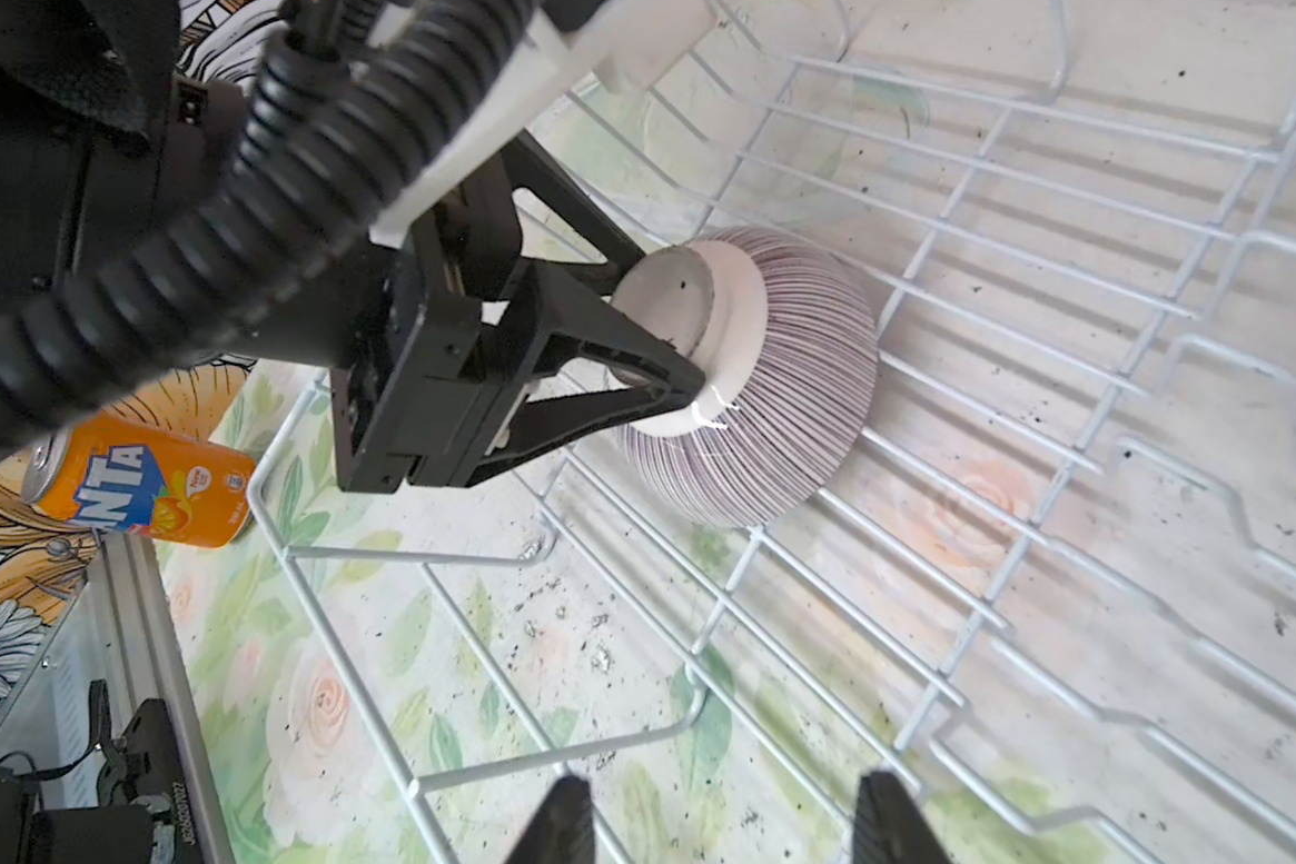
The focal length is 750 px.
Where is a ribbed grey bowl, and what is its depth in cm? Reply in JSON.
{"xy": [753, 466], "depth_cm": 25.4}
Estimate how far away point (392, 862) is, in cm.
35.6
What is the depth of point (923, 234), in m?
0.307
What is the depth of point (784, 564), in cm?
29.3
